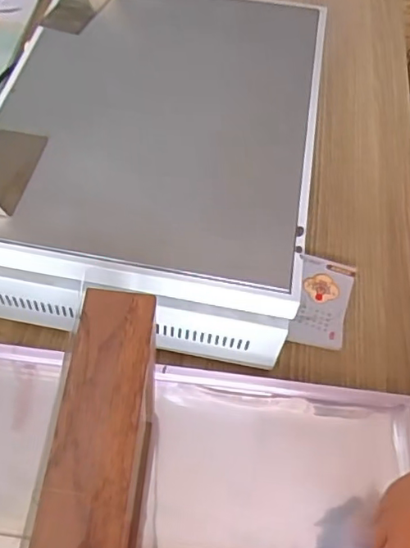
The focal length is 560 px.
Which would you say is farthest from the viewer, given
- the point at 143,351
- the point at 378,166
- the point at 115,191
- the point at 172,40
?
the point at 378,166

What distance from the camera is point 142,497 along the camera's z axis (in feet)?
1.493

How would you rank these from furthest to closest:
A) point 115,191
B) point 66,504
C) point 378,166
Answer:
point 378,166, point 115,191, point 66,504

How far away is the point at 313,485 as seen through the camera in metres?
0.503

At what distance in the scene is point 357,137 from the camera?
2.525 ft

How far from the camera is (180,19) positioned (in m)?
0.616

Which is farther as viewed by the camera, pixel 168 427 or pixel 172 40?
pixel 172 40

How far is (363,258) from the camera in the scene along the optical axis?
0.643 m

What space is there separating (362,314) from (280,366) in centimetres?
11.1

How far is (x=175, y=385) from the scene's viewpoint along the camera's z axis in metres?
0.515

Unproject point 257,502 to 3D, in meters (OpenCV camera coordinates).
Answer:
(0.046, 0.207, 0.502)

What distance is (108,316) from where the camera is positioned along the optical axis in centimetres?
33.4

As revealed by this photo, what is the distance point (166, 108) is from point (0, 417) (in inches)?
13.14

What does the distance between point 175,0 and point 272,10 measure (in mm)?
109

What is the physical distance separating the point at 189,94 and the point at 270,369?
280 mm

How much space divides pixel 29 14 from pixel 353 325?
2.128 ft

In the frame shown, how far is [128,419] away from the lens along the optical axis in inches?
11.85

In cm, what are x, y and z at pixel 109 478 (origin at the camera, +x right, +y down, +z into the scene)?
(-5.0, 10.6, 28.2)

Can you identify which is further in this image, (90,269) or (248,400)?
(248,400)

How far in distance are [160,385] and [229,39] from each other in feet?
1.195

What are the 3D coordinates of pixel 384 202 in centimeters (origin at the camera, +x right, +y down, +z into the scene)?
(21.3, -8.5, 69.3)

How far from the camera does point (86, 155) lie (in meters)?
0.516
